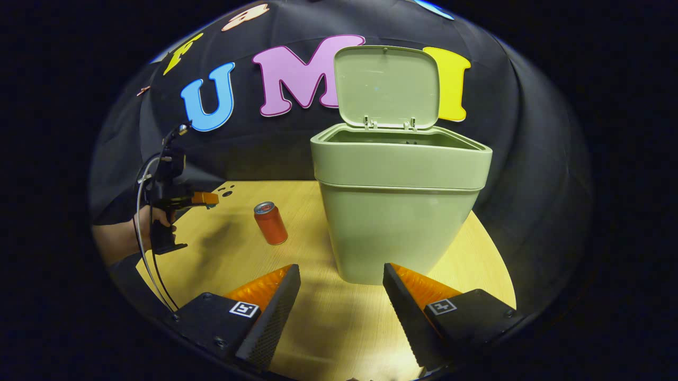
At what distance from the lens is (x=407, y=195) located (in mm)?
146

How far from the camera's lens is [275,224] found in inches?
15.16

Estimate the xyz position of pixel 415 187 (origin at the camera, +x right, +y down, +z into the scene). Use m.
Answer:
(0.066, -0.009, 0.138)

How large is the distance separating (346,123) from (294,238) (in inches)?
13.55

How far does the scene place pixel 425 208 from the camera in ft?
0.496

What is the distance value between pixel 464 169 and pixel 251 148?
2.254ft

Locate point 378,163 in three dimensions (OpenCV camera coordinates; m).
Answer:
(0.032, -0.030, 0.134)

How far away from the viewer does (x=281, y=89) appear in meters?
0.402

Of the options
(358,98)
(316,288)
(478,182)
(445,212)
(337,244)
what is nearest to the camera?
(478,182)

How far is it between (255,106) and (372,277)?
0.630 meters

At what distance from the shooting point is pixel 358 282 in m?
0.285

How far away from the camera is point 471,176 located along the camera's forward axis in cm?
11.9

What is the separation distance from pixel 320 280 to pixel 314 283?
0.054ft

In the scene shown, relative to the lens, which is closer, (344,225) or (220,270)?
(344,225)

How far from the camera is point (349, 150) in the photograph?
0.436ft

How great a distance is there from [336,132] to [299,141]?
0.351 meters

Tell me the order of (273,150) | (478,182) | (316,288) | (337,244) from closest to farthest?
(478,182), (337,244), (316,288), (273,150)

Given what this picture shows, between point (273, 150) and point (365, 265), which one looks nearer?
point (365, 265)

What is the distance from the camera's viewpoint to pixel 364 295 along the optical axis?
0.270 meters

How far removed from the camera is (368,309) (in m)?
0.239

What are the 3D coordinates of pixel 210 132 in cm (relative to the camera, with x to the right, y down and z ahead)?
(-55.1, -31.0, 51.7)

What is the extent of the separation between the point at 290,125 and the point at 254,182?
420 millimetres

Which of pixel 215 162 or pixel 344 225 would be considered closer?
pixel 344 225
